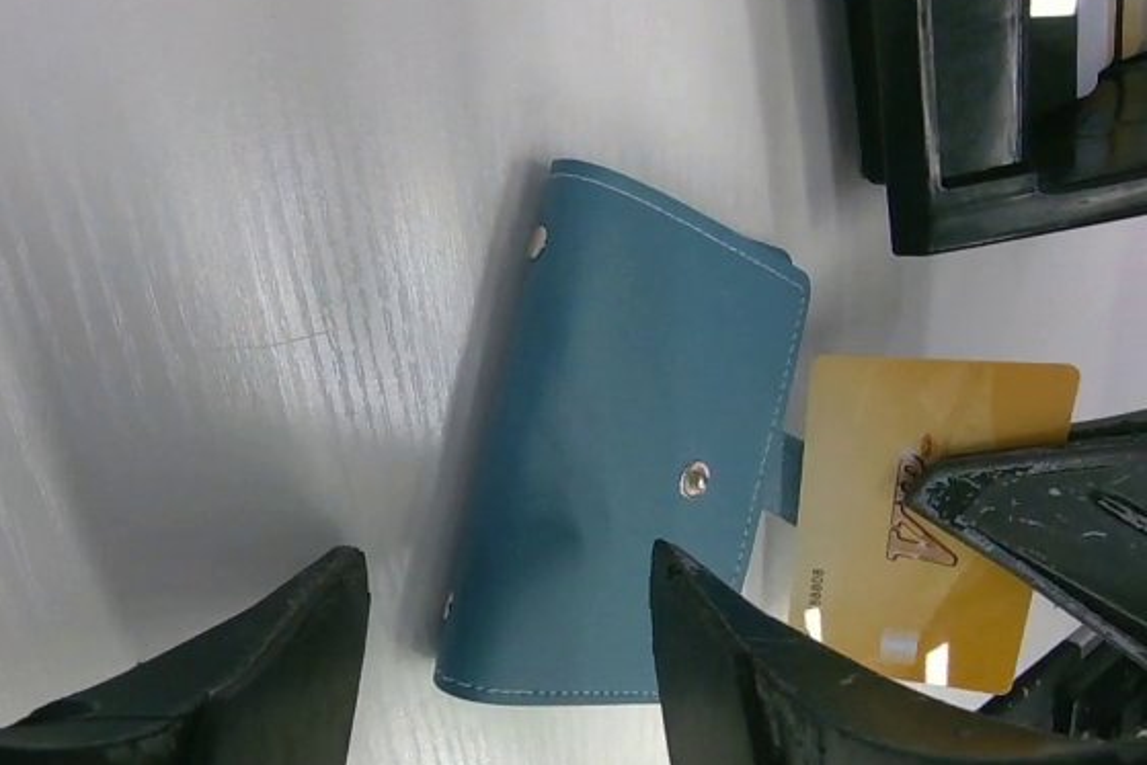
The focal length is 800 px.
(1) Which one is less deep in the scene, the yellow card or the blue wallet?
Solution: The blue wallet.
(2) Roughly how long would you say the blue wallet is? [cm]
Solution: 10.7 centimetres.
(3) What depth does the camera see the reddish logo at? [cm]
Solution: 18.9 centimetres.
